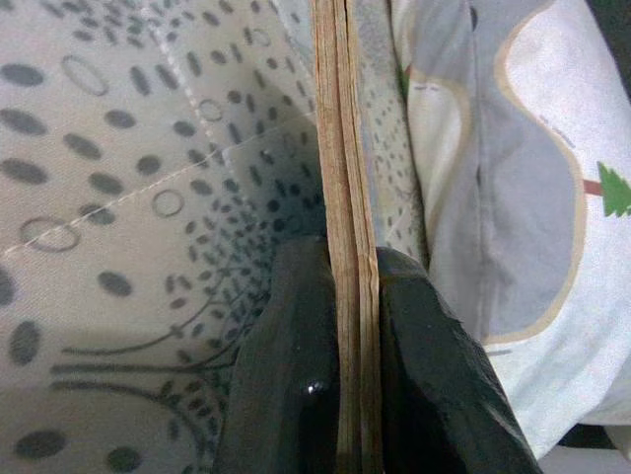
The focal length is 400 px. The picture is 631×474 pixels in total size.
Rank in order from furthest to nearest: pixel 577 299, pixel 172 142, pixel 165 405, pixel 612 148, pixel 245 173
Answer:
pixel 612 148, pixel 577 299, pixel 245 173, pixel 172 142, pixel 165 405

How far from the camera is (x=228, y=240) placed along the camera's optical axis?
0.142 metres

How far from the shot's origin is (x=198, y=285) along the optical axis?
4.96 inches

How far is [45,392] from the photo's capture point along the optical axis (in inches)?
3.41

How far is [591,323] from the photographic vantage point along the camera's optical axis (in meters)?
0.267

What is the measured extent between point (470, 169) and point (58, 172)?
277 millimetres

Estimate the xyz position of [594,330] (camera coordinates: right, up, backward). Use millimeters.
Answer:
(184, -63, -268)

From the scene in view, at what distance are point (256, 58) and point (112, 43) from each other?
0.076m

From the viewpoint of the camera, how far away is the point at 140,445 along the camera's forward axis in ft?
0.325

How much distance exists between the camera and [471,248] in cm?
29.0

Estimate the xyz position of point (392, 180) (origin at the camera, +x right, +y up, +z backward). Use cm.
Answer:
(5.7, 4.4, -31.5)

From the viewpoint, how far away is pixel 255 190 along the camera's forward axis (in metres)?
0.161

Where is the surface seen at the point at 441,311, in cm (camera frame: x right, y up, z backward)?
(2.1, -1.3, -7.0)

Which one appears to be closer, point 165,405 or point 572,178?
point 165,405

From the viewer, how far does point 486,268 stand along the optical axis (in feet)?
0.915

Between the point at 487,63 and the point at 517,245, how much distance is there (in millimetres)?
149

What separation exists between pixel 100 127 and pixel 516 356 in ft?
0.851

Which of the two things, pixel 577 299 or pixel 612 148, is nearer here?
pixel 577 299

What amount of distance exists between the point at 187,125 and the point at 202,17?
0.054 m

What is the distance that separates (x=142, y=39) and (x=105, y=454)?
122mm

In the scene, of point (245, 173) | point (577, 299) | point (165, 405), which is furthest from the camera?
point (577, 299)

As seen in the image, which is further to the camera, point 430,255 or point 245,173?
point 430,255

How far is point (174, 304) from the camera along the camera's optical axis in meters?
0.117
